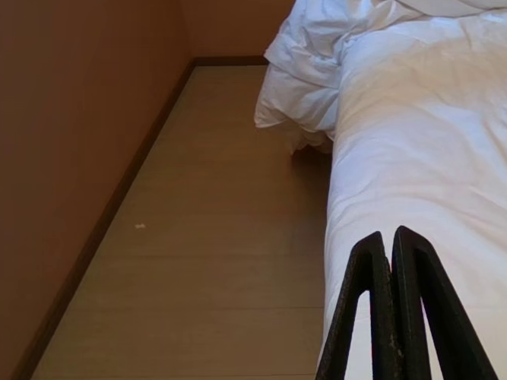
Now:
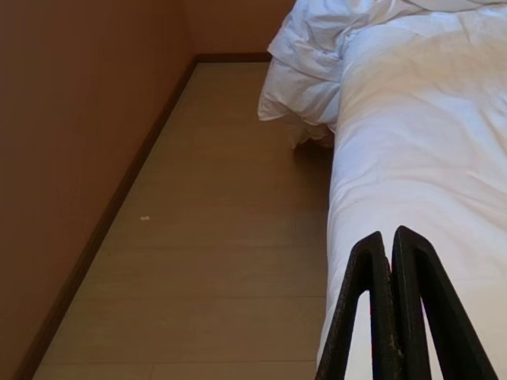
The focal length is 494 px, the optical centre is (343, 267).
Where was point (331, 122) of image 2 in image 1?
[329, 129]
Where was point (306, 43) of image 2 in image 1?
[304, 49]
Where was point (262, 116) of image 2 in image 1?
[259, 123]
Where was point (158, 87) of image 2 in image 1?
[155, 91]
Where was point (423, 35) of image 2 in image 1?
[424, 41]
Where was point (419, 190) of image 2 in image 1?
[420, 208]
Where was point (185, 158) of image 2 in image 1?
[182, 164]
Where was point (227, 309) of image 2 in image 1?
[224, 321]
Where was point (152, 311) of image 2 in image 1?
[147, 323]
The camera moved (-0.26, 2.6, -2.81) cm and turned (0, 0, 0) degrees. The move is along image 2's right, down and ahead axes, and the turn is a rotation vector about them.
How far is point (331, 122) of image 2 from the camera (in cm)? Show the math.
In image 1: (329, 129)
Lens distortion: small
Corrected for the turn = (329, 129) rotated by (0, 0, 0) degrees = (329, 129)
Disparity in y = 129 - 122 = 7 px, too small to triangulate
Depth ≈ 131.2 cm
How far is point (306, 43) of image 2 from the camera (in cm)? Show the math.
In image 1: (304, 49)
Lens distortion: small
Corrected for the turn = (304, 49) rotated by (0, 0, 0) degrees = (304, 49)
Disparity in y = 49 - 43 = 6 px, too small to triangulate
Depth ≈ 116.9 cm
